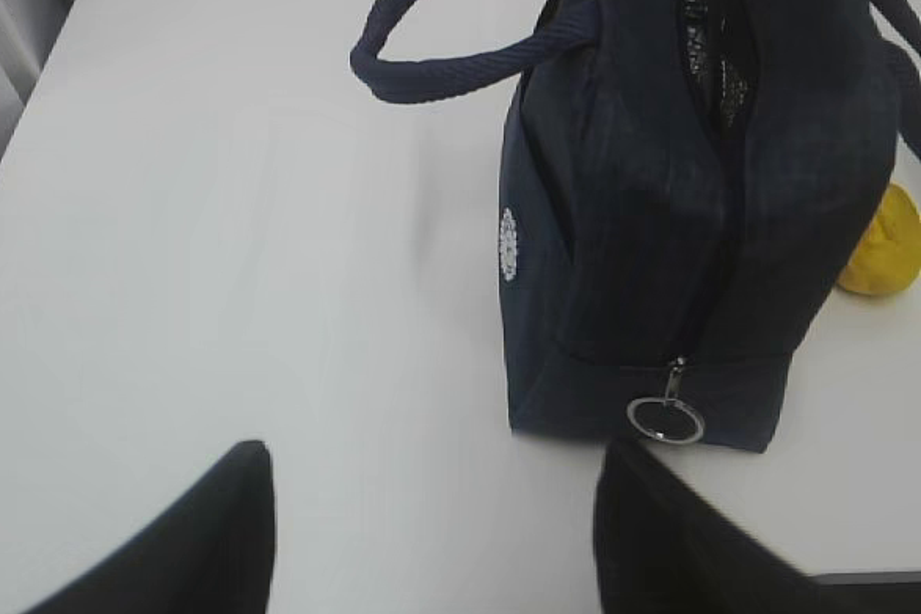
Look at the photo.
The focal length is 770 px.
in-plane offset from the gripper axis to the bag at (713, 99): 9.0 cm to the right, 4.1 cm up.
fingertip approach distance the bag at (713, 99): 15.2 cm.
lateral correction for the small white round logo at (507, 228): Right.
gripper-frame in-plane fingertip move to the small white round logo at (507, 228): 3.6 cm to the right, 2.6 cm down.
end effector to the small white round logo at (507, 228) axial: 23.4 cm.
